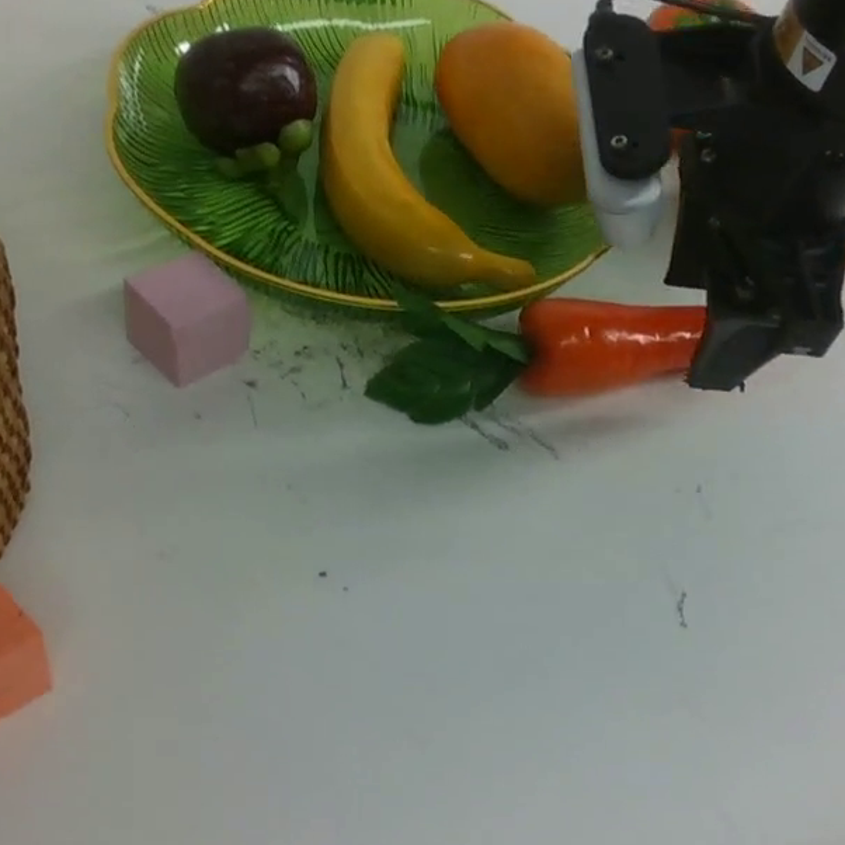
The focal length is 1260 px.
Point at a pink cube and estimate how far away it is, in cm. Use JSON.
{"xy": [184, 299], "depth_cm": 48.8}
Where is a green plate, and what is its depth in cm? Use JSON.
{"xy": [264, 232], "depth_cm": 55.7}
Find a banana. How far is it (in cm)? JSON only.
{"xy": [402, 232], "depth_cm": 53.6}
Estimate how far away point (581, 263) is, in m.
0.521
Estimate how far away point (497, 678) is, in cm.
45.6
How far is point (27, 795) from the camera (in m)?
0.395
